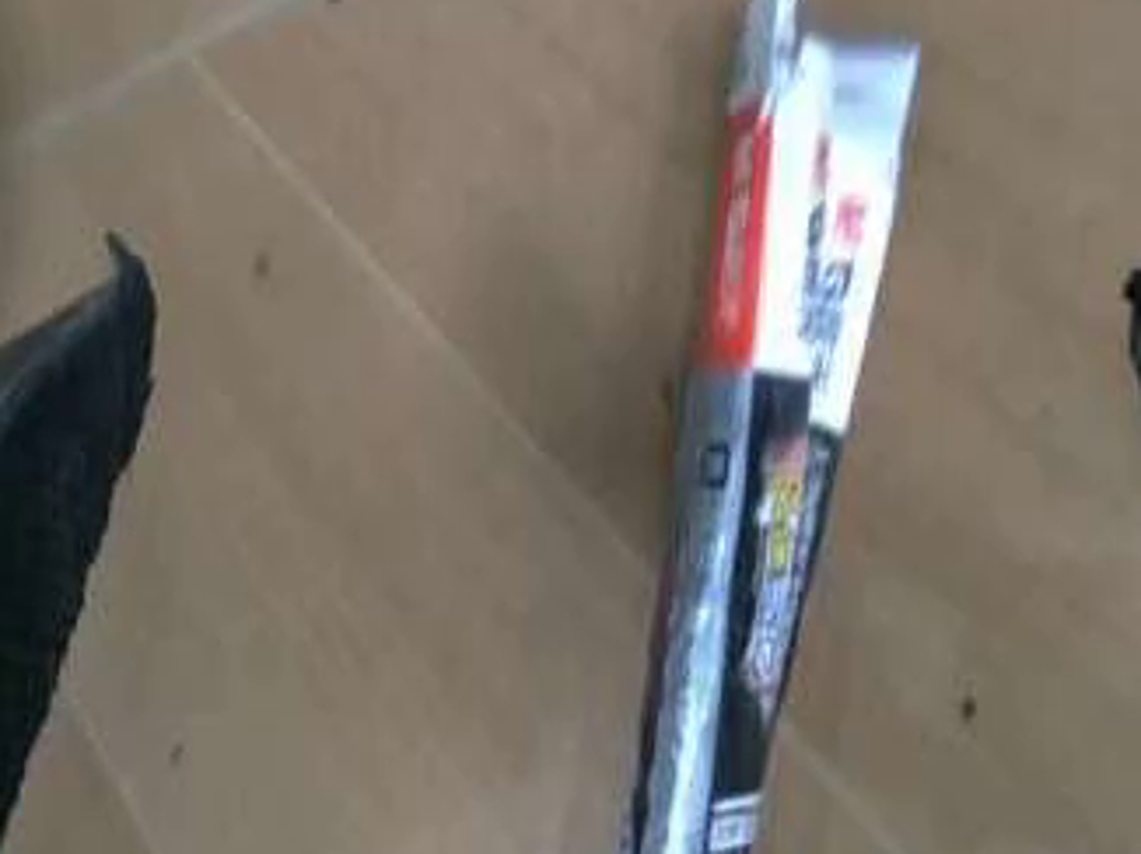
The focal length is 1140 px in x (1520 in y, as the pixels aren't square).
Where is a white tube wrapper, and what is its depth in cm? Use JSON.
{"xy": [757, 495], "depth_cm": 22.4}
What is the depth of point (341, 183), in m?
0.318
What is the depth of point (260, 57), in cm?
33.8
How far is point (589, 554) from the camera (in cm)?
27.0
